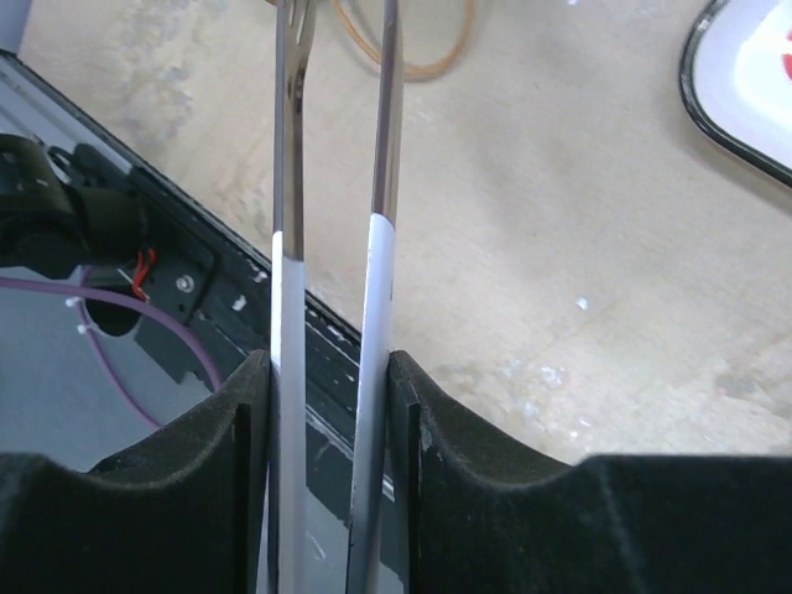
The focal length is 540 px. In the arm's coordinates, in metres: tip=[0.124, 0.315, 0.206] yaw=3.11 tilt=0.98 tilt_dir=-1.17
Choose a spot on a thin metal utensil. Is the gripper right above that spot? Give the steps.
Thin metal utensil: at (368, 464)
Going straight down, the gripper lands at: (509, 320)
Error right in the image: about 0.018 m (as if seen from straight overhead; perspective puts the point's pixel left of the landing spot)
Error up in the image: about -0.023 m
Image right, in the arm's axes = (cos(yaw), sin(yaw)) = (cos(3.11), sin(3.11)) = (-1.000, 0.032)
Image up, in the arm's axes = (-sin(yaw), cos(yaw)) = (-0.032, -1.000)
Move = error right * image right + error up * image up = 0.018 * (-1.000, 0.032) + (-0.023) * (-0.032, -1.000) = (-0.017, 0.024) m
Target = tip + move = (0.124, 0.315) + (-0.017, 0.024) = (0.107, 0.339) m
Length of the move = sqrt((-0.017)^2 + 0.024^2) = 0.029 m
Lined up (within 0.02 m)? 0.029 >= 0.02, so no
